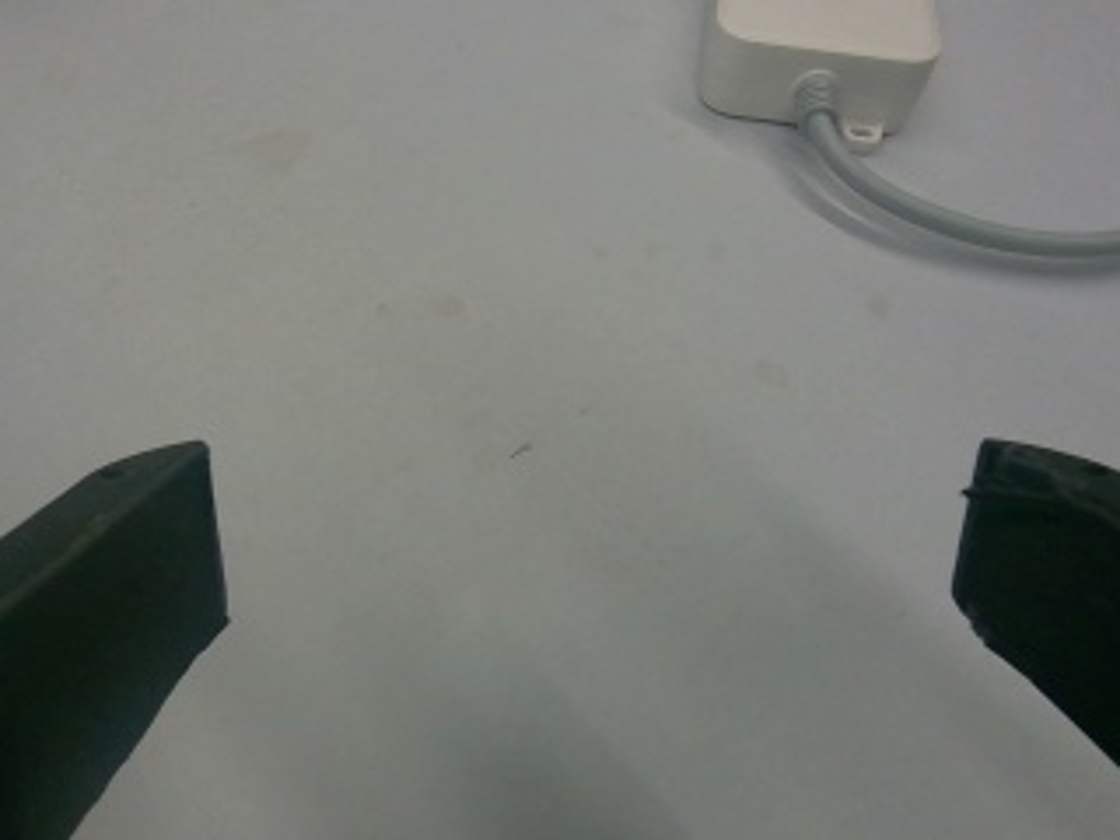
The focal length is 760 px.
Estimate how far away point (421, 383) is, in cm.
19.9
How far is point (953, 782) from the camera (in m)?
0.150
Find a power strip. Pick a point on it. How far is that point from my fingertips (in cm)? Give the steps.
Where the fingertips would meet: at (580, 463), depth ≈ 11.2 cm
Power strip: at (775, 40), depth ≈ 23.6 cm
Ahead = object depth - fingertip depth = 23.6 - 11.2 = 12.4 cm
Right of the fingertips ≈ 7.1 cm
Down from the fingertips ≈ -12.5 cm
Distance = √(ahead² + right² + down²) = √(12.4² + 7.1² + (-12.5)²) = 19.0 cm
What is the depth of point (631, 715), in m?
0.156
